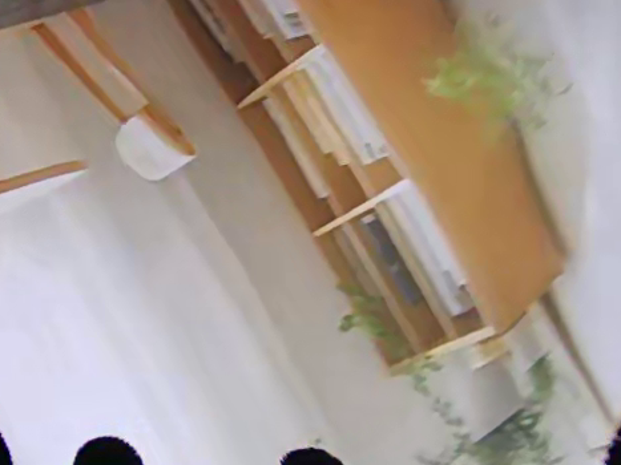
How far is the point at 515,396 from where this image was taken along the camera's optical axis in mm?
585

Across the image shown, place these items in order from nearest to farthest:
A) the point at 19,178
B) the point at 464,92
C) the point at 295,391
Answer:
the point at 19,178 < the point at 295,391 < the point at 464,92

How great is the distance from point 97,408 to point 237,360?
0.322ft

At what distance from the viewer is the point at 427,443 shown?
0.518m

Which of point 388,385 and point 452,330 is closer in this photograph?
point 388,385

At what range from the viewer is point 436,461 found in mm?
517

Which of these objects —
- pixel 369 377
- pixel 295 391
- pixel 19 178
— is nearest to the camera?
pixel 19 178

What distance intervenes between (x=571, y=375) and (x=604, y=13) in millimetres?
382

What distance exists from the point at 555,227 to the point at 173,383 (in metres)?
0.418

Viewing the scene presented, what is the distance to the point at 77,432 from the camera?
0.402 meters

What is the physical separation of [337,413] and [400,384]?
59 millimetres

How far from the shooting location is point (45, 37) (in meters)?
0.500

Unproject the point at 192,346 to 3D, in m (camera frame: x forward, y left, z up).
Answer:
(0.458, 0.077, -0.073)

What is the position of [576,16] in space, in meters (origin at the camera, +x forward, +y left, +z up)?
(0.792, -0.255, 0.209)

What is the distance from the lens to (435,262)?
1.911ft

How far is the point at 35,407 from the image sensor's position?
1.300 feet

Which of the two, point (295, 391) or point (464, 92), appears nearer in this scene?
point (295, 391)

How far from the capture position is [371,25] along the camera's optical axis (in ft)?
2.145

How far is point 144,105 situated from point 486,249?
299mm

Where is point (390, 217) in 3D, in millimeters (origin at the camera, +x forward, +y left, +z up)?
(576, -58, 10)

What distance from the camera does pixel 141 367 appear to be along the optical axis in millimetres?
436

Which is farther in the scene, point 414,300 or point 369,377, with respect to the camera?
point 414,300

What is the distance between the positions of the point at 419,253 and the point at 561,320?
0.590ft
